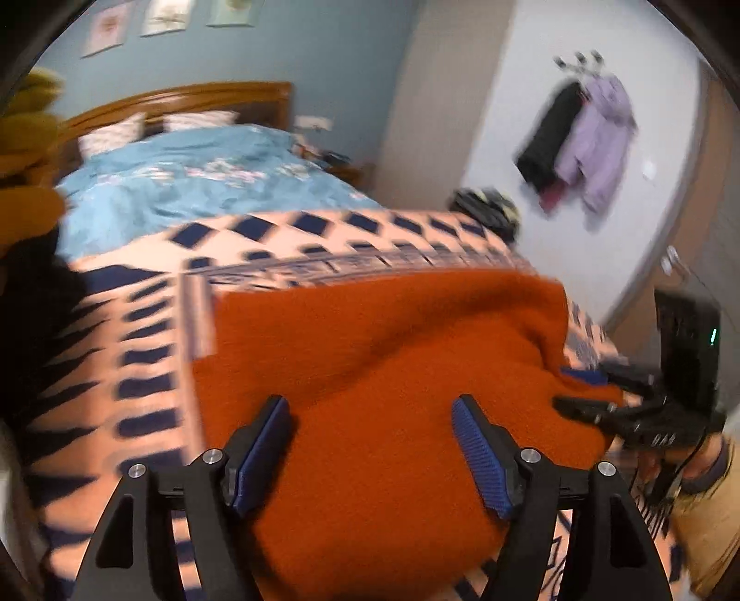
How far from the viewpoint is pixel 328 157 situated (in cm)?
167.6

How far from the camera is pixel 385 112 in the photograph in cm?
184.8

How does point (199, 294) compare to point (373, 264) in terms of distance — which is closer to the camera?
point (199, 294)

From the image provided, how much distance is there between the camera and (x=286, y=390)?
125 mm

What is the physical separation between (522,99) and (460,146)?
53.7 cm

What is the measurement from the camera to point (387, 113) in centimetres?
186.3

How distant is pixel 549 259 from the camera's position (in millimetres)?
1216

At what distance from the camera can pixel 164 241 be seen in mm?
263

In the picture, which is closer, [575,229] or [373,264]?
[373,264]

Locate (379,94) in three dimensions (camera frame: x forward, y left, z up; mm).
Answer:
(1705, -73, 1791)

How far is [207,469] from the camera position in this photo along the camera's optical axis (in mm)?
64

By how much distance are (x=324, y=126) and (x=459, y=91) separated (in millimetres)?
1005

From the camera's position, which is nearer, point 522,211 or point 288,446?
point 288,446

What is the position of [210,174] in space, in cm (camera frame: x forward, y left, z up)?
(79.9, 57.2, 52.6)

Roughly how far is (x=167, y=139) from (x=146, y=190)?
669mm

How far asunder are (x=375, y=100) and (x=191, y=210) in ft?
6.240

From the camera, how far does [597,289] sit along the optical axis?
1.019m

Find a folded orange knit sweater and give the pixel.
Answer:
(370, 347)
